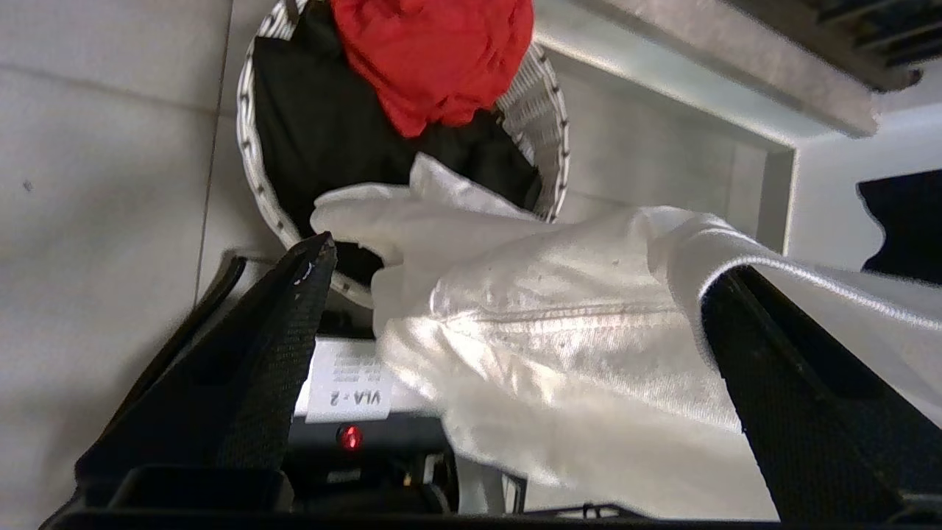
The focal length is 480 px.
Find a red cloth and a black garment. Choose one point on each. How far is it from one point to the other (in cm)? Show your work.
Red cloth: at (436, 50), depth ≈ 47.4 cm
Black garment: at (335, 146), depth ≈ 48.2 cm
Offset across the image ≈ 13.9 cm
Depth offset = 48.2 - 47.4 = 0.8 cm
Total distance = √(offset across the image² + depth offset²) = √(13.9² + 0.8²) = 13.9 cm
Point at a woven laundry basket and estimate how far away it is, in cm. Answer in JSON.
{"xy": [531, 105], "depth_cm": 62.9}
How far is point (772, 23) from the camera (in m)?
0.847
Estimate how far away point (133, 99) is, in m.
0.675
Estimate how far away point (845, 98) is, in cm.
102.3
